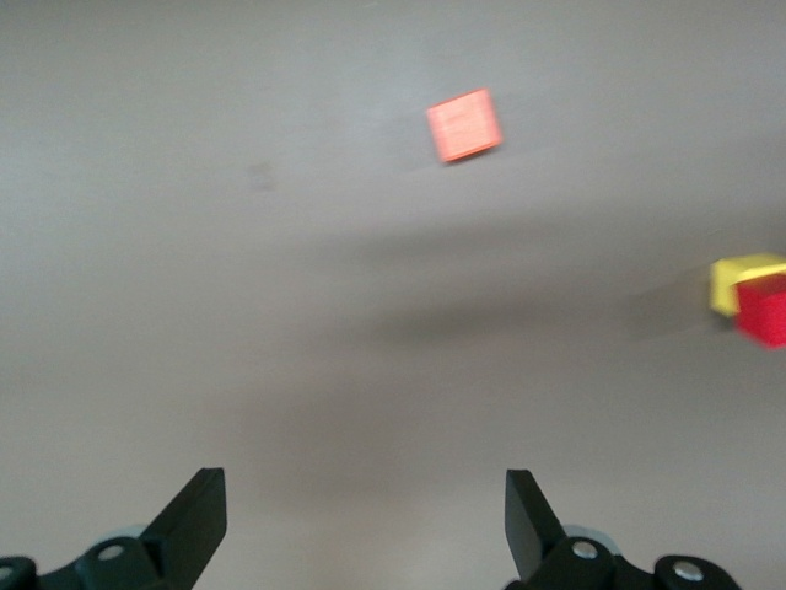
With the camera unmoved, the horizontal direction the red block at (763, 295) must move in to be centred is left.
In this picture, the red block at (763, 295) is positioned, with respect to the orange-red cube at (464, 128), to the right.
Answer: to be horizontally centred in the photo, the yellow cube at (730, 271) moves left.
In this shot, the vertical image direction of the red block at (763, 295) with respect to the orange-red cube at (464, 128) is down.
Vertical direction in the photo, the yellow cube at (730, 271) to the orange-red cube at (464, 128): up.
